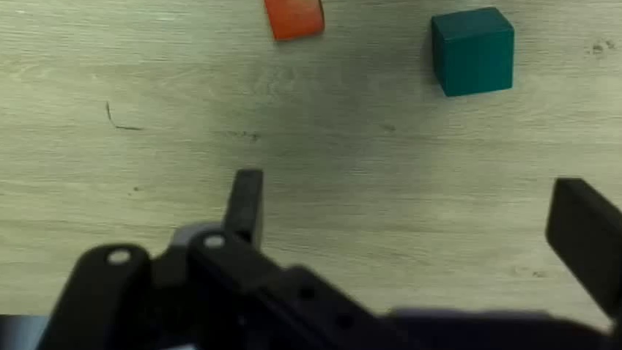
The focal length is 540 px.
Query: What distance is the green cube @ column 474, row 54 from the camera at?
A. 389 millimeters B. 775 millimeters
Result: A
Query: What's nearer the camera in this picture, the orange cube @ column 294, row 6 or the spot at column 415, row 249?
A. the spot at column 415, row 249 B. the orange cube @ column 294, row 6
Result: B
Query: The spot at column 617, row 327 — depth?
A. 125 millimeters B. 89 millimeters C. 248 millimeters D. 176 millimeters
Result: B
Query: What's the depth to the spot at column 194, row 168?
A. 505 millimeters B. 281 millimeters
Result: A
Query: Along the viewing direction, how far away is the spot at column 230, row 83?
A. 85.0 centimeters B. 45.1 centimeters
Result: B
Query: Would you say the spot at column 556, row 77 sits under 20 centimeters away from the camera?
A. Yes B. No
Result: B
